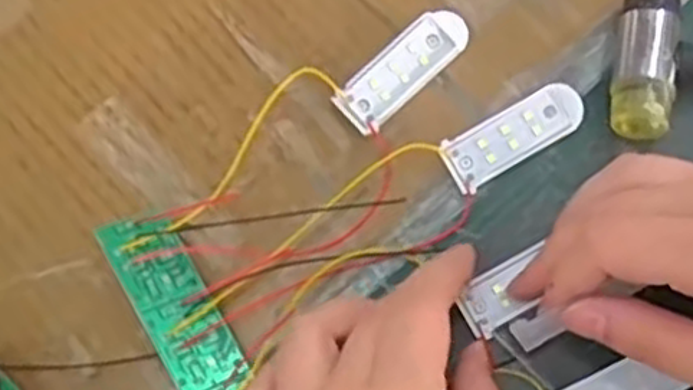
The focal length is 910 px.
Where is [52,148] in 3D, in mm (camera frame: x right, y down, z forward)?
(-110, -16, 378)

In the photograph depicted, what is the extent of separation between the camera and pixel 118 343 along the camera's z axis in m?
0.35

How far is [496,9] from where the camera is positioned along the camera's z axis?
1.205 ft

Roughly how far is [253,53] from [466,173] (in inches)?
3.86

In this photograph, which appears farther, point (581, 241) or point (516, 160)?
point (516, 160)

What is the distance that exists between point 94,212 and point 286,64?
0.09 m

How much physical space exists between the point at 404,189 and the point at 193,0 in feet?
0.38

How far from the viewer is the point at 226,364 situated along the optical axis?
334 mm

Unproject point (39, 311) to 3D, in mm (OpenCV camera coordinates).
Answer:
(-111, 44, 360)

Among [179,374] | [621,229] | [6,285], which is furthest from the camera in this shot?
[6,285]

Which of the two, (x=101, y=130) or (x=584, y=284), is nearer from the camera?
(x=584, y=284)

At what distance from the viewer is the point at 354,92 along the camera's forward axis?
358 mm

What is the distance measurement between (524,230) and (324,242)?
7.6 centimetres

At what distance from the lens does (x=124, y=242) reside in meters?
0.35

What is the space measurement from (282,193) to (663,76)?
0.15 metres

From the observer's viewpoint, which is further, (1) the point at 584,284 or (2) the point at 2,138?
(2) the point at 2,138

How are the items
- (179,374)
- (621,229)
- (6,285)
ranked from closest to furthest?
(621,229) → (179,374) → (6,285)

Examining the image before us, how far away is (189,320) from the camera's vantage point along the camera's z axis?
0.34 meters

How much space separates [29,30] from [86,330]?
122 millimetres

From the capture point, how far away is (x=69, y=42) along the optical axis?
0.39 meters

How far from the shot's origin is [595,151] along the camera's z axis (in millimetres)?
345

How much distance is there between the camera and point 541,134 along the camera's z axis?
1.121 ft

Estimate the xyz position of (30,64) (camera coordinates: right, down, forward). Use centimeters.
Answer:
(-11.9, -4.9, 38.7)
